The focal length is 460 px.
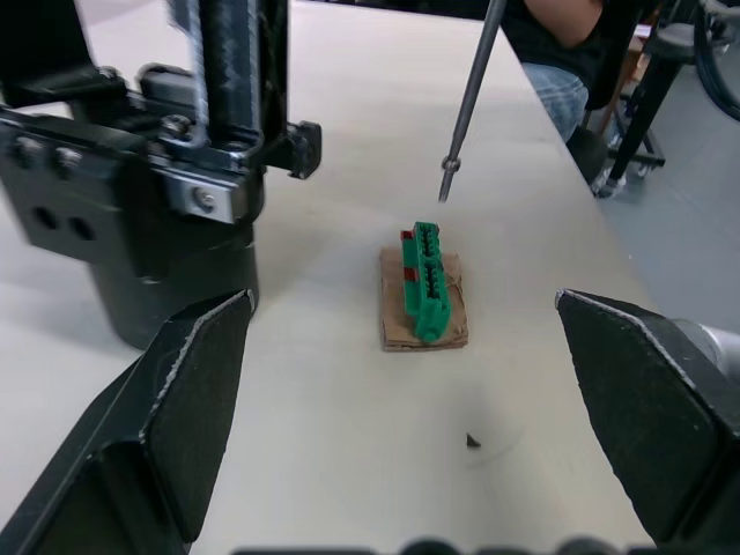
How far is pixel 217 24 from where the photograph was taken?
0.09 metres

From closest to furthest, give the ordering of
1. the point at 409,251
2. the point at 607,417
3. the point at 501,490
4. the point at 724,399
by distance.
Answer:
the point at 724,399 < the point at 607,417 < the point at 501,490 < the point at 409,251

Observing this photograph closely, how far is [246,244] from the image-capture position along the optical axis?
130mm

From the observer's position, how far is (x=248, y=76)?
0.09 metres

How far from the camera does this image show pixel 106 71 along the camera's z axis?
0.12 m

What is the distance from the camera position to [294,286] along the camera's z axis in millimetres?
166

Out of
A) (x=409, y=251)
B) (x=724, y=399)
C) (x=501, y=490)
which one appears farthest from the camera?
(x=409, y=251)

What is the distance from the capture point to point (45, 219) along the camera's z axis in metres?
0.10

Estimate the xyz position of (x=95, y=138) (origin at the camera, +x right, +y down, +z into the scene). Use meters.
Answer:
(-0.057, -0.028, 0.094)

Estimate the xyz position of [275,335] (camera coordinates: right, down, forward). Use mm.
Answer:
(-30, 20, 148)

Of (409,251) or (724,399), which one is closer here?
(724,399)

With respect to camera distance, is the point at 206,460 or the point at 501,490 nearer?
the point at 206,460

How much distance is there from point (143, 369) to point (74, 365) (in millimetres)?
85

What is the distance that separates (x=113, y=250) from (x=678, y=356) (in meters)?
0.11

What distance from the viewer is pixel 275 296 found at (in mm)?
161

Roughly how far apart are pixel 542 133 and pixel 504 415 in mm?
229

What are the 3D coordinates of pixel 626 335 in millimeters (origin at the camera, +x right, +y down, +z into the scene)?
(43, 10, 76)

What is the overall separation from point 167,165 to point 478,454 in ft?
0.35

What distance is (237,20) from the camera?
8.6 cm

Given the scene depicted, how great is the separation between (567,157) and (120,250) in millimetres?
260

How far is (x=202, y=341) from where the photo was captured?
74mm

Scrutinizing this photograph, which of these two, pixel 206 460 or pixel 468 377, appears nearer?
pixel 206 460
